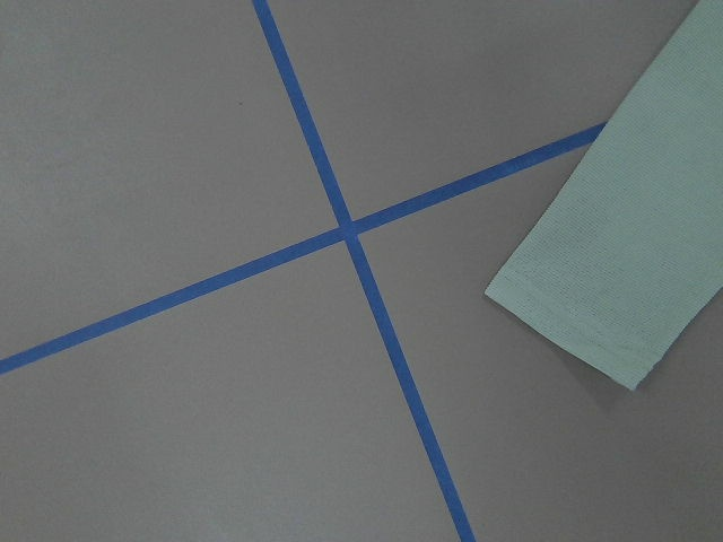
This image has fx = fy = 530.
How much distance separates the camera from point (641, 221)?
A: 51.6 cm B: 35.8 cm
B
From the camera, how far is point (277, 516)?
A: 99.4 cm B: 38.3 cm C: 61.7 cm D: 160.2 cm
B
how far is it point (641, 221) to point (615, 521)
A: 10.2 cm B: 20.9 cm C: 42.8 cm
B
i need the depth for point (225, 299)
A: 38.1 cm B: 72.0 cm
A
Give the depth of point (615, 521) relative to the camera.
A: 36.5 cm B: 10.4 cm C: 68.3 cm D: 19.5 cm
A
